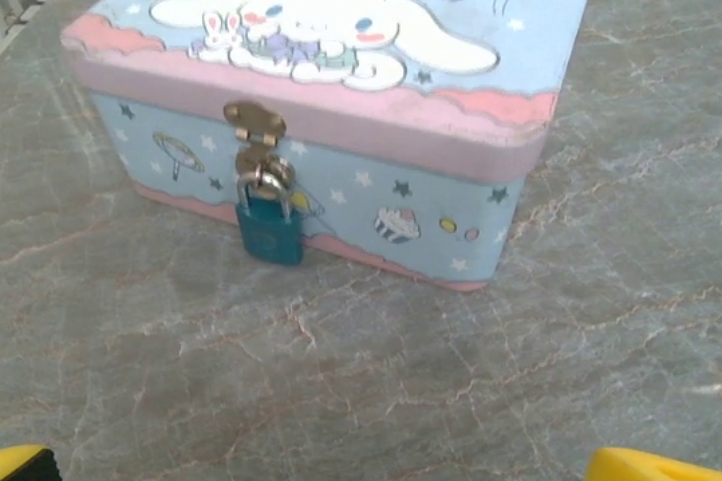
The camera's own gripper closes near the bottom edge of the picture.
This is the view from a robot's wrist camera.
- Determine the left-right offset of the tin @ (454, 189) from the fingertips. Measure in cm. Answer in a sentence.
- The side-to-side move that centers the gripper on the tin @ (454, 189) is 4.0 cm to the right.
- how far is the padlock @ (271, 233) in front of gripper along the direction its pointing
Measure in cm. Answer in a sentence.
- The forward distance from the fingertips along the tool axis to the padlock @ (271, 233) is 12.0 cm.
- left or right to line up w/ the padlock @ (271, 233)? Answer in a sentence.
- Aligning the TCP with the padlock @ (271, 233) requires a shift to the left.
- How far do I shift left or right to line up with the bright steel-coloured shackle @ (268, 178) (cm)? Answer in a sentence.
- The sideways correction needed to align the end effector with the bright steel-coloured shackle @ (268, 178) is 1.9 cm to the left.
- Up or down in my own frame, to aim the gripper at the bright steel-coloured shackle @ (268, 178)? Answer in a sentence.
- In the gripper frame, pointing straight at the bright steel-coloured shackle @ (268, 178) requires the gripper to move up.
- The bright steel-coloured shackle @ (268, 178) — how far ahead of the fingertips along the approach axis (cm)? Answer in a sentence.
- Ignoring sideways offset, the bright steel-coloured shackle @ (268, 178) is ahead of the fingertips along the tool axis by 11.1 cm.
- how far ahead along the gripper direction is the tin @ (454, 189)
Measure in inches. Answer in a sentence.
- Moving straight along its axis, the tool tip reaches the level of the tin @ (454, 189) after 3.4 in.
